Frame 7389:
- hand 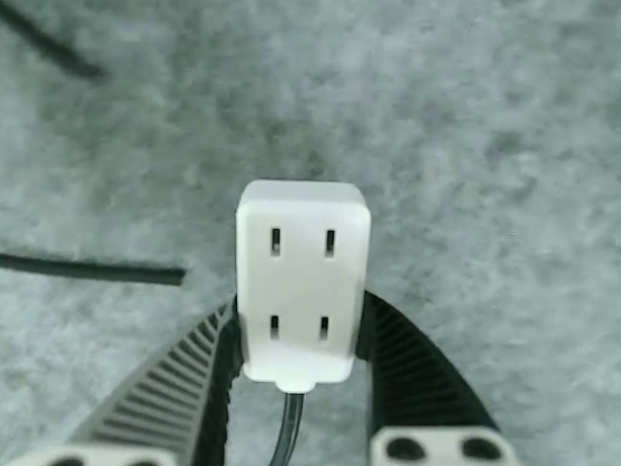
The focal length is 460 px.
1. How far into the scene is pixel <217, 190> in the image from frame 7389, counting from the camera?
13.7 centimeters
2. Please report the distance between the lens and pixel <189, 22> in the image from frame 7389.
11.3 centimeters
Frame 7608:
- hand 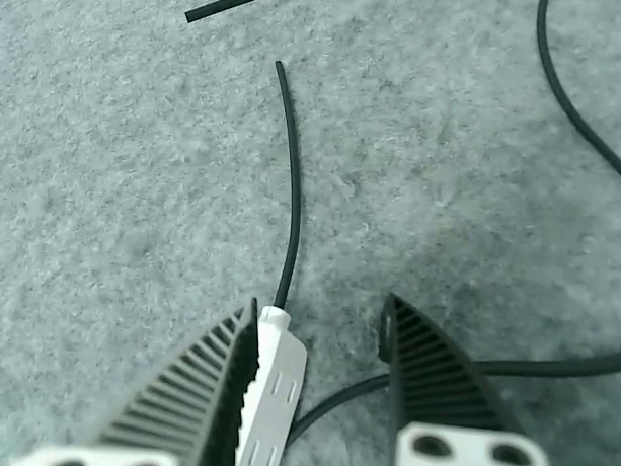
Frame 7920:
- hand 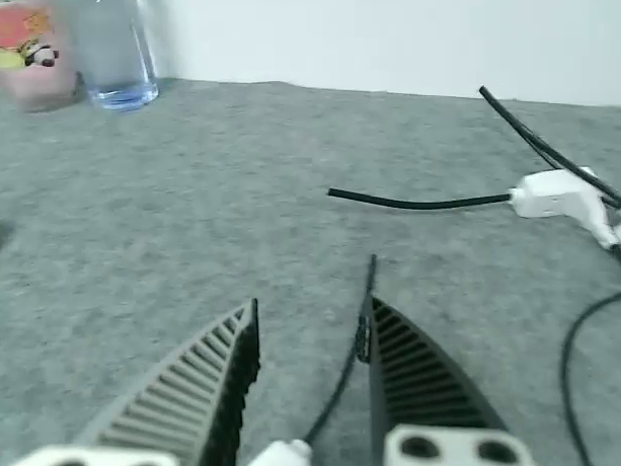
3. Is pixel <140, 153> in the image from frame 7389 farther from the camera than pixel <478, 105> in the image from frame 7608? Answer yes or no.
no
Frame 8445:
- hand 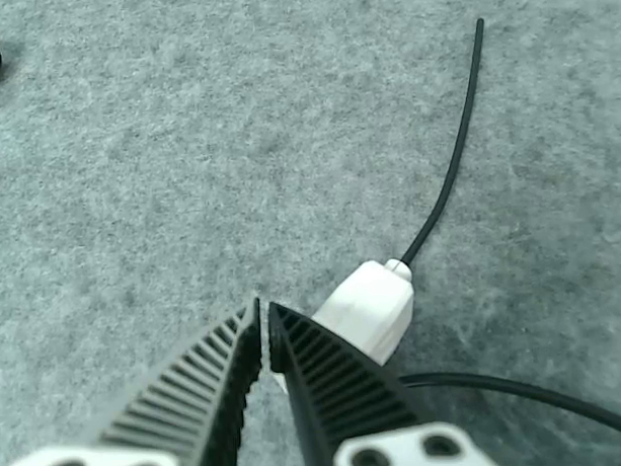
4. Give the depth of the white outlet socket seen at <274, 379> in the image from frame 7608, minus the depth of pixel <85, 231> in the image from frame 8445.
-6.2 centimeters
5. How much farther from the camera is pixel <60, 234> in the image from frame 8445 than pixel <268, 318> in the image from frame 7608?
5.7 centimeters
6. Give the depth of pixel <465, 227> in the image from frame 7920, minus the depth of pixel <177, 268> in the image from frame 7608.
8.9 centimeters
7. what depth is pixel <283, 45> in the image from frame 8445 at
25.2 centimeters
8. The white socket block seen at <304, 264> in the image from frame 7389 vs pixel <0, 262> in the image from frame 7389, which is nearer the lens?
the white socket block seen at <304, 264> in the image from frame 7389
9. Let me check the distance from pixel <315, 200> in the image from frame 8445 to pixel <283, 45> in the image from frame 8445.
9.3 centimeters
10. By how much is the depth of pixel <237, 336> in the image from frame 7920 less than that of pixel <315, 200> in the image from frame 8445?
11.5 centimeters
